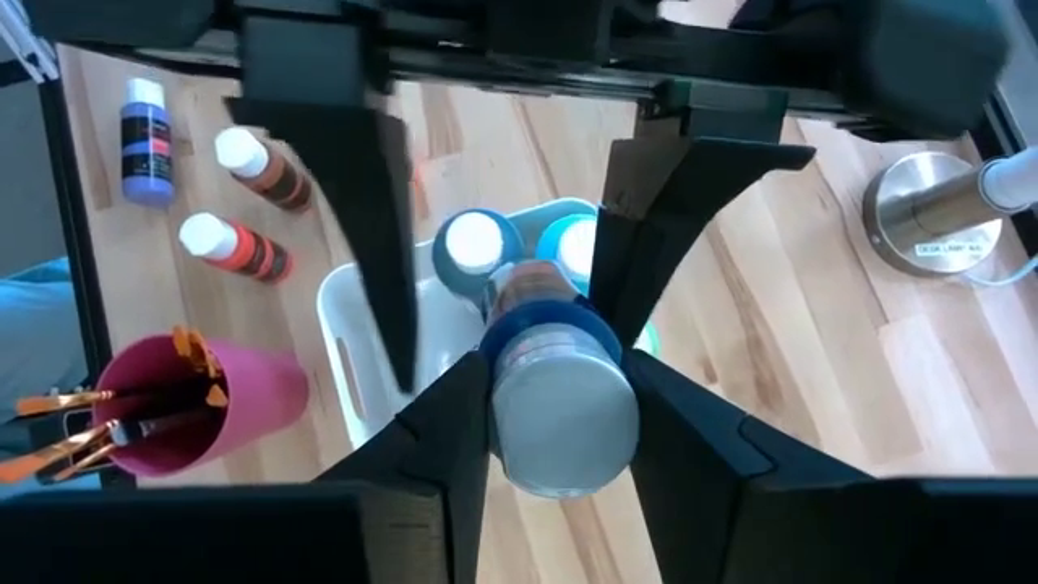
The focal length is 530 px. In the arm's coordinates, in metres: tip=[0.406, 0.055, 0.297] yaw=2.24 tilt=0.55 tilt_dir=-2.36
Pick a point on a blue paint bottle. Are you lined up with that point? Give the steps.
Blue paint bottle: at (552, 382)
Spot straight below the gripper: (568, 376)
Gap right in the picture ≈ -0.003 m
Gap up in the picture ≈ -0.001 m
Picture right, in the arm's axes = (cos(yaw), sin(yaw)) = (cos(2.24), sin(2.24)) = (-0.620, 0.784)
Picture up, in the arm's axes = (-sin(yaw), cos(yaw)) = (-0.784, -0.620)
Move = gap right × picture right + gap up × picture up = -0.003 × (-0.620, 0.784) + (-0.001) × (-0.784, -0.620) = (0.003, -0.002) m
New position = tip + move = (0.406, 0.055) + (0.003, -0.002) = (0.409, 0.053) m
Distance to move = √(0.003² + (-0.002)²) = 0.004 m
Lined up (within 0.02 m)? 0.004 < 0.02, so yes
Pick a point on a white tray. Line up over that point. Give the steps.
White tray: at (349, 325)
Spot straight below the gripper: (568, 376)
Gap right in the picture ≈ -0.148 m
Gap up in the picture ≈ 0.042 m
Picture right, in the arm's axes = (cos(yaw), sin(yaw)) = (cos(2.24), sin(2.24)) = (-0.620, 0.784)
Picture up, in the arm's axes = (-sin(yaw), cos(yaw)) = (-0.784, -0.620)
Move = gap right × picture right + gap up × picture up = -0.148 × (-0.620, 0.784) + 0.042 × (-0.784, -0.620) = (0.059, -0.142) m
New position = tip + move = (0.406, 0.055) + (0.059, -0.142) = (0.465, -0.087) m
Distance to move = √(0.059² + (-0.142)²) = 0.154 m
Lined up already (within 0.02 m)? 0.154 ≥ 0.02, so no
